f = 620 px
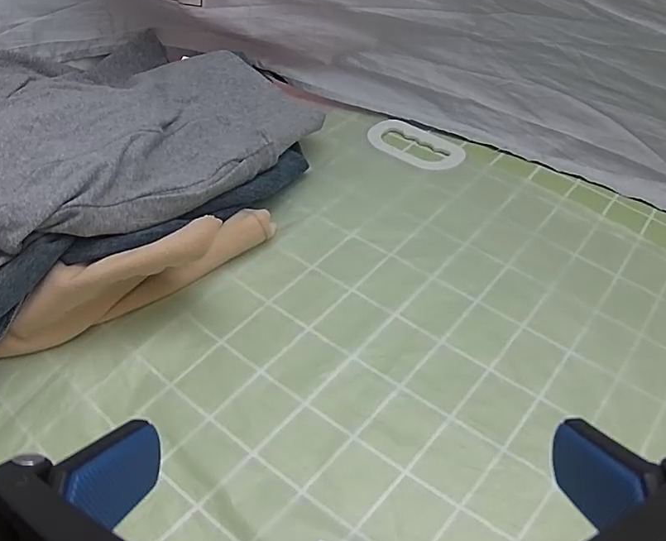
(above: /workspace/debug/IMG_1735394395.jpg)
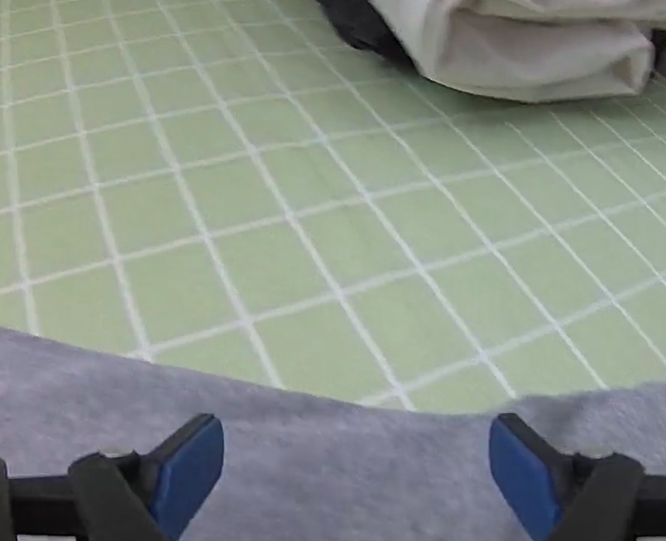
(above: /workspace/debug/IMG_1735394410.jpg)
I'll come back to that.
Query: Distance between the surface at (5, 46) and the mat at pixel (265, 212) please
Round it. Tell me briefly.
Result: The distance is about 24 centimeters.
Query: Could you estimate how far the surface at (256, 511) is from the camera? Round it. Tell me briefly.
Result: It's roughly 17 centimeters from the lens.
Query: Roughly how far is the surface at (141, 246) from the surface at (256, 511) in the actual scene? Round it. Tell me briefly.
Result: Looks like 12 centimeters.
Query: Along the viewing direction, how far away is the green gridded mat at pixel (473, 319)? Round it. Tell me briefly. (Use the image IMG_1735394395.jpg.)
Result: Maybe 42 centimeters.
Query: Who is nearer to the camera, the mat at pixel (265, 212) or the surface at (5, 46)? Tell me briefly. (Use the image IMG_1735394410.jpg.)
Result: The mat at pixel (265, 212), it seems.
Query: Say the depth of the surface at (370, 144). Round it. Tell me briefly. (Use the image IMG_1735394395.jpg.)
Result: 57 centimeters, roughly.
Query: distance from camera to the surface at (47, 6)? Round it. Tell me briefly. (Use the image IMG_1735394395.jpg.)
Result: I'd estimate 56 centimeters.
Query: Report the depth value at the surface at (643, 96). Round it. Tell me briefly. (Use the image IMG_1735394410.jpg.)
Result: About 41 centimeters from the camera.
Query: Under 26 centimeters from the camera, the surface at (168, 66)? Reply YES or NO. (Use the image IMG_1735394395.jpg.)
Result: NO
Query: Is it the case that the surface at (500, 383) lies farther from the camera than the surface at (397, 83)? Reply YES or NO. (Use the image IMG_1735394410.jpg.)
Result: NO
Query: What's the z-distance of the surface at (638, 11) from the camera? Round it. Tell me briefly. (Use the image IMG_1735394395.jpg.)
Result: Close to 46 centimeters.
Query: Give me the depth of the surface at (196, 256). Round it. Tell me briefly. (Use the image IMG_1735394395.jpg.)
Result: Approximately 42 centimeters.
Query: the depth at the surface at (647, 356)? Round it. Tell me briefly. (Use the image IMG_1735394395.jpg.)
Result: The camera is 38 centimeters from the surface at (647, 356).
